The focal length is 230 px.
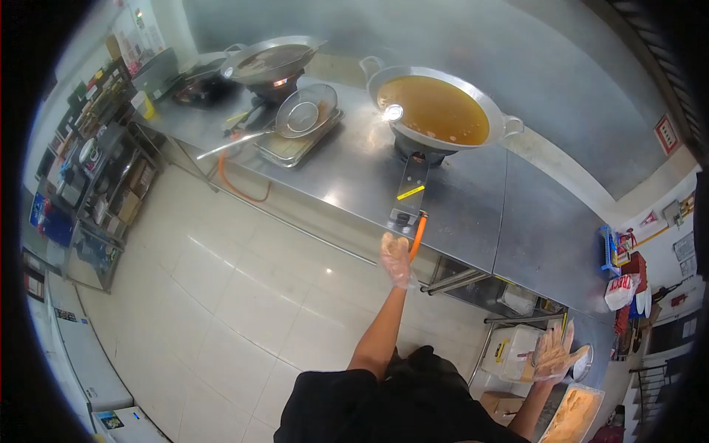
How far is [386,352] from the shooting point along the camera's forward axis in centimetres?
43.8

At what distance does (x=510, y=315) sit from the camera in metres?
1.301

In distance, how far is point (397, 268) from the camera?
602mm

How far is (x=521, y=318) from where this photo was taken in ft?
4.146

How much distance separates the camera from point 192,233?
188.3 cm

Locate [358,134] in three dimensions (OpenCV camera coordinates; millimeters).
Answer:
(-45, -392, 957)

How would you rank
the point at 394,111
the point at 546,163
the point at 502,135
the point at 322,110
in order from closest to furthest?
the point at 394,111 → the point at 502,135 → the point at 322,110 → the point at 546,163

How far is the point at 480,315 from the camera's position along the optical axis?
144.7 centimetres

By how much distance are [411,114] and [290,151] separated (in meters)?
0.498

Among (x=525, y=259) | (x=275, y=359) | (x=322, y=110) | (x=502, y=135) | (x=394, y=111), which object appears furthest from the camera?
(x=275, y=359)

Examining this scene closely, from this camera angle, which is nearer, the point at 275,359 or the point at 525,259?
the point at 525,259

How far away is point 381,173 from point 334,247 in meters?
0.719

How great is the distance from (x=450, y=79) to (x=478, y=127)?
0.301 meters

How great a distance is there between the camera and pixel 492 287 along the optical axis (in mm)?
1396

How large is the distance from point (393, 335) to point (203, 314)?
162.5cm

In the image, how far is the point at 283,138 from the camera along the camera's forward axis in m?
0.877

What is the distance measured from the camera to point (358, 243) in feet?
4.672

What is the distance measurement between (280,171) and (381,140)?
17.89 inches

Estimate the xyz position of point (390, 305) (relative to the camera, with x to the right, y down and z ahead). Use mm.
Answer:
(55, 207, 540)

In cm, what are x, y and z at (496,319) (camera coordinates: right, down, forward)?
(95.7, 72.4, 138.9)

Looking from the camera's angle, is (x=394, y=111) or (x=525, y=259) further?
(x=525, y=259)

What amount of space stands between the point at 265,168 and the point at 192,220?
1.729m
